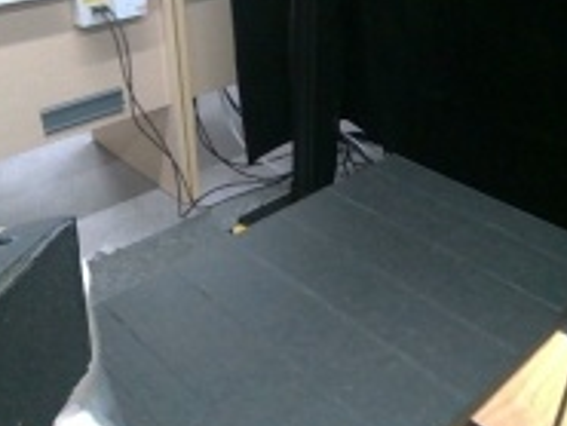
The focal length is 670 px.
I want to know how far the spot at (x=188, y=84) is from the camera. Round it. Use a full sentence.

The scene depth at the spot at (x=188, y=84) is 1.8 m.

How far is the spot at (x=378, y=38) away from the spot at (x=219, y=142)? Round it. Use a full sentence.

The Euclidean distance from the spot at (x=378, y=38) to the spot at (x=219, y=142) measures 0.8 m.

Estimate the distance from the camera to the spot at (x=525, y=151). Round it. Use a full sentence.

The spot at (x=525, y=151) sits 1.3 m from the camera.

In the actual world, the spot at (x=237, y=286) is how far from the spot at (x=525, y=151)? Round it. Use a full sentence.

The distance from the spot at (x=237, y=286) to the spot at (x=525, y=151) is 1.1 m.

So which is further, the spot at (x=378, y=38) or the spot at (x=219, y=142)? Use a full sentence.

Of the spot at (x=378, y=38) and the spot at (x=219, y=142), the more remote from the camera is the spot at (x=219, y=142).

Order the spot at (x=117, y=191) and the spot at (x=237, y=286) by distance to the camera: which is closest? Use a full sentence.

From the camera's viewpoint, the closer of the spot at (x=117, y=191) and the spot at (x=237, y=286) is the spot at (x=237, y=286).

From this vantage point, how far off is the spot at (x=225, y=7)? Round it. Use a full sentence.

Measured from the camera, the spot at (x=225, y=7) is 1.7 m away.

